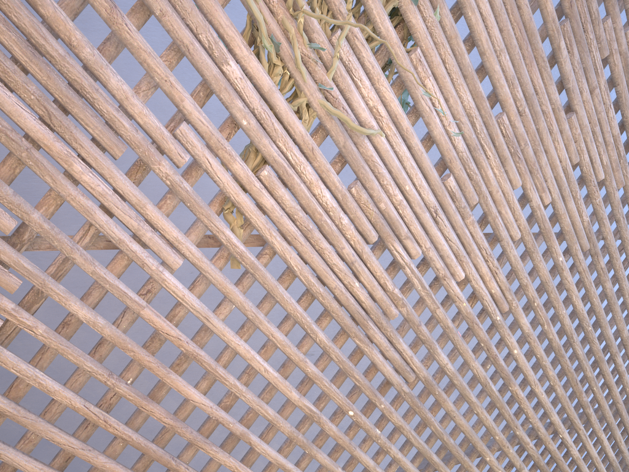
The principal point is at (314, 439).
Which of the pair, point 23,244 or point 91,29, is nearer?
point 23,244

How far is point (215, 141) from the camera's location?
1010mm

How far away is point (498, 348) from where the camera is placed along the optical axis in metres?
1.76

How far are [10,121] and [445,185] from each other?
1.74m

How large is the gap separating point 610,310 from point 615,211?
369mm

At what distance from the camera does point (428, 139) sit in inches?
52.7

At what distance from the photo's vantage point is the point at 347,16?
103cm

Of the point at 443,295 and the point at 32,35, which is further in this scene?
the point at 443,295

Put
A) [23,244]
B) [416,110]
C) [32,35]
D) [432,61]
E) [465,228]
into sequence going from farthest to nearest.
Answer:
[465,228], [416,110], [432,61], [23,244], [32,35]

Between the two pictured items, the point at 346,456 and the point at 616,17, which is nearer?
the point at 616,17

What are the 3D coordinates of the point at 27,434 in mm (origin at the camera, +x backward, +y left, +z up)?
(-1064, 603, 11)

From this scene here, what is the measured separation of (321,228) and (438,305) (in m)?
0.44

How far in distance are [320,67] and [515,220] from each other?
765 mm

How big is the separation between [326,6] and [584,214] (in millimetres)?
1077

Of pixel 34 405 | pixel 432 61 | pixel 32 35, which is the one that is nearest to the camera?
pixel 32 35

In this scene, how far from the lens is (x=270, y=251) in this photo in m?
1.21

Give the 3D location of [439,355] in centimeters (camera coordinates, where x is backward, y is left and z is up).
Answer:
(-154, -38, 25)

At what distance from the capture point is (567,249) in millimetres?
1799

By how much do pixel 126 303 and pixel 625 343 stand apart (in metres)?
1.98

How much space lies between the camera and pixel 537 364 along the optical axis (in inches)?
75.4

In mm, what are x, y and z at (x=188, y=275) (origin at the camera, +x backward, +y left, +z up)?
(-2446, 611, 795)

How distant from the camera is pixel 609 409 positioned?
219cm

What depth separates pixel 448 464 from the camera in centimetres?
183
